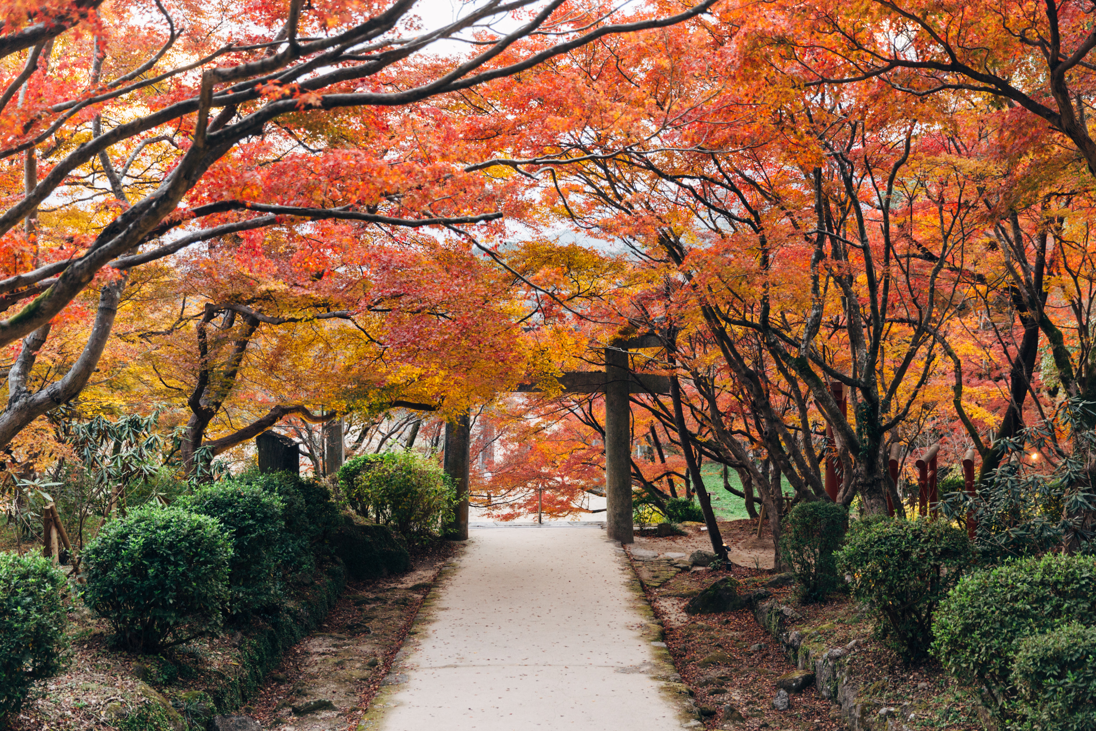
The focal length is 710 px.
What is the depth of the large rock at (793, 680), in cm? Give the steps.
Edge pixels: (776, 685), (815, 678)
Real span ≈ 29.3 cm
Apparent span = √((815 − 776)² + (685 − 678)²) = 40 px
Depth = focal length × real span ÷ apparent span = 710 × 29.3 ÷ 40 = 520.1 cm
